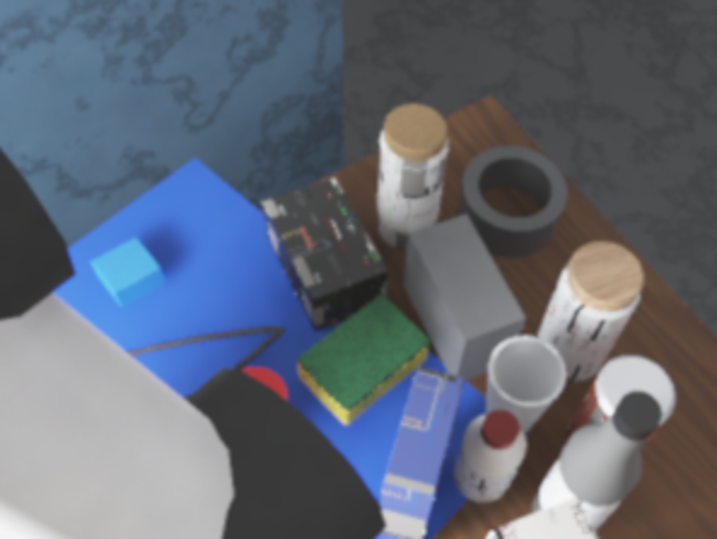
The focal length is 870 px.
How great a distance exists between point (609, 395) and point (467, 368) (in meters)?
0.154

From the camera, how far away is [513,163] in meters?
0.910

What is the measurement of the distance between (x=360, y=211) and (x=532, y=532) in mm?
459

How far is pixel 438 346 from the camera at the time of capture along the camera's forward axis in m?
0.825

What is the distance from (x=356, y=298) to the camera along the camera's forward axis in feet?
2.704

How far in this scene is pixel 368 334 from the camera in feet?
2.622

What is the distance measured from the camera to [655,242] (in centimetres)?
195.6

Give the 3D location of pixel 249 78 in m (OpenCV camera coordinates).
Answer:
(-0.146, -0.263, 1.275)

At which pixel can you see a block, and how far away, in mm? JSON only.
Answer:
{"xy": [459, 296], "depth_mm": 762}

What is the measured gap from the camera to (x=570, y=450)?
0.626m

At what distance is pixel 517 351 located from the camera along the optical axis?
0.750m

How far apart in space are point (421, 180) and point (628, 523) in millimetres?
363

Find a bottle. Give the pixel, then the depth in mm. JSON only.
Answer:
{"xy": [602, 460], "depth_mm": 594}

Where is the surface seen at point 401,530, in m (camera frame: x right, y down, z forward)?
(0.035, 0.208, 0.675)

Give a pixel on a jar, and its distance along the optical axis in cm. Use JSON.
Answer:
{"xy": [411, 172], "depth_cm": 78.8}

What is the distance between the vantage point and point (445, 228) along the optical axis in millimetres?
801
